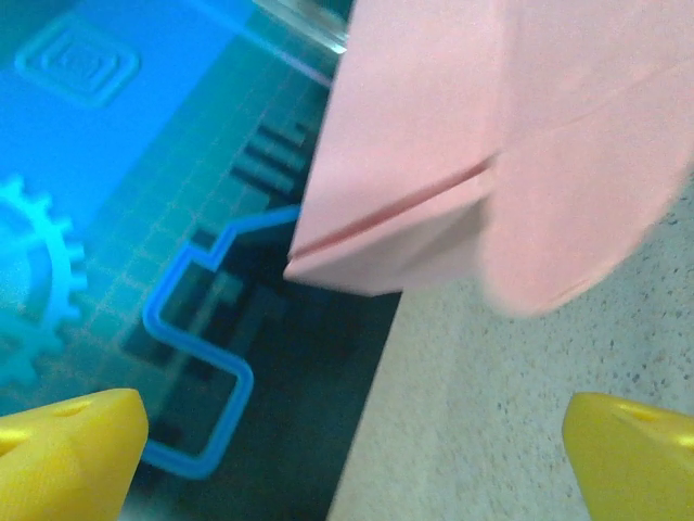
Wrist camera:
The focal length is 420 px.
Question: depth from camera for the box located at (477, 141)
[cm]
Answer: Relative to the camera, the box located at (477, 141) sits at a depth of 8.9 centimetres.

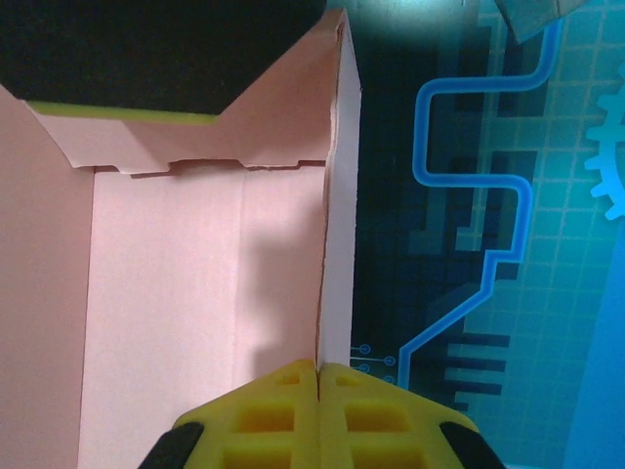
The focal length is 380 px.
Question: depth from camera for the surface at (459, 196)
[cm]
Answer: Relative to the camera, the surface at (459, 196) sits at a depth of 50.3 centimetres.

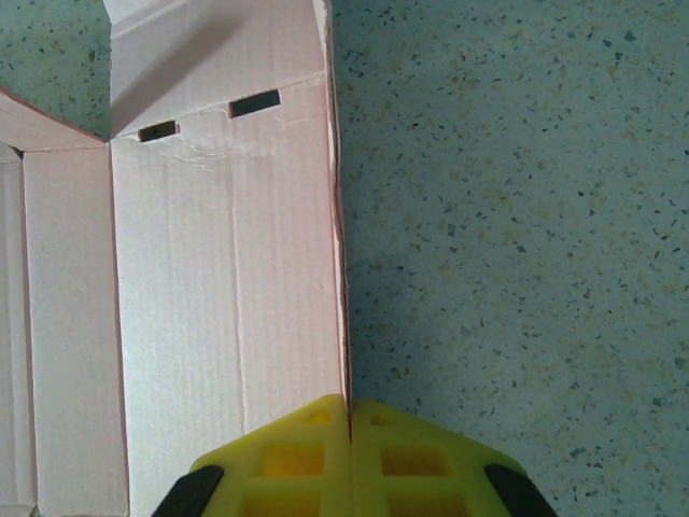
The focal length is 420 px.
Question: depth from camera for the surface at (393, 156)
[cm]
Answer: Relative to the camera, the surface at (393, 156) sits at a depth of 17.0 centimetres.

